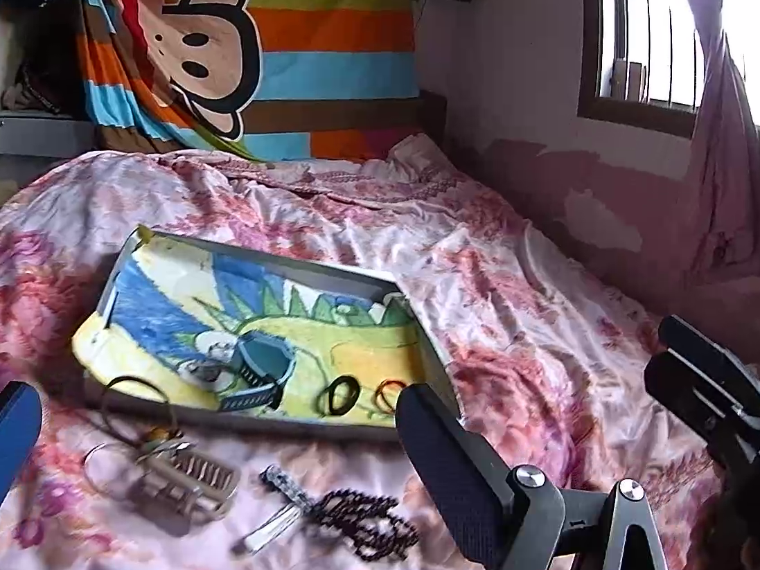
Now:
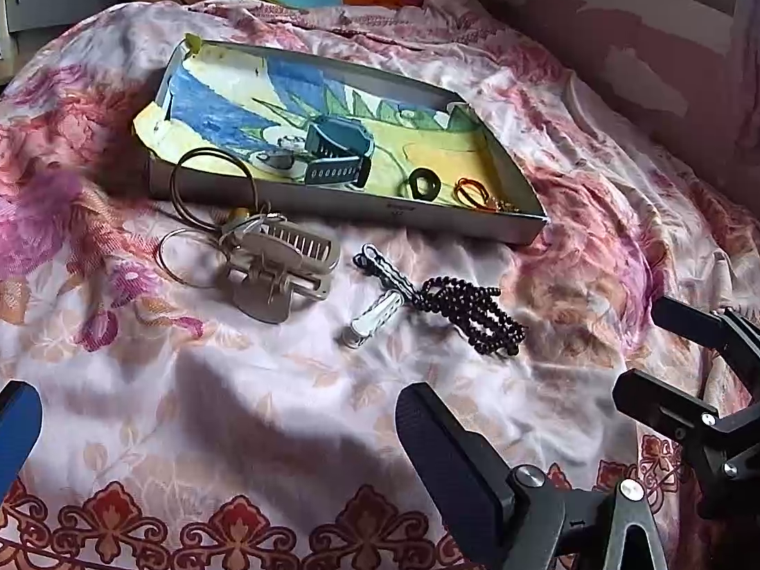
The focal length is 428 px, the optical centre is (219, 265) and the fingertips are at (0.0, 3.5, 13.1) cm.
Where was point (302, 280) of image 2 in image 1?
[205, 500]
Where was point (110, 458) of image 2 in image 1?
out of view
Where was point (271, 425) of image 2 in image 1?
out of view
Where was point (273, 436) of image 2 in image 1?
out of view
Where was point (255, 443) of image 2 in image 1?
out of view
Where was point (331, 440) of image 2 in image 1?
out of view
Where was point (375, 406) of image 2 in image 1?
out of view
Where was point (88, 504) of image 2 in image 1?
out of view
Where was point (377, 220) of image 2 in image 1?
[289, 435]
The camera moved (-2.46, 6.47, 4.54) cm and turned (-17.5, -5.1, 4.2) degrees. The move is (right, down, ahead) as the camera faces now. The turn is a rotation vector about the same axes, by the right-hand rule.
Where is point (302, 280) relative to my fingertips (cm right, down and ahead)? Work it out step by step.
Match in image 1: (205, 500)
Lens distortion: too large to triangulate
Depth ~ 23.5 cm
Right of the camera = (x - centre x) * depth / focal length = (302 - 219) * 23.5 / 428 = 4.6 cm
Down from the camera = (y - centre y) * depth / focal length = (280 - 265) * 23.5 / 428 = 0.8 cm
From the fingertips = (right, down, depth) - fingertips = (4.6, 0.8, 23.5) - (0.0, 3.5, 13.1) = (4.6, -2.7, 10.4) cm
If I closed now, would that point be between the fingertips? no
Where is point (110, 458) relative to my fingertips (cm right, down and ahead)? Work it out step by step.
Match in image 1: out of view, so can't triangulate
Depth ~ 15.9 cm
Right of the camera ~ -4.5 cm
Down from the camera ~ 7.9 cm
From the fingertips = (right, down, depth) - fingertips = (-4.5, 7.9, 15.9) - (0.0, 3.5, 13.1) = (-4.5, 4.4, 2.8) cm
If I closed now, would that point be between the fingertips? no
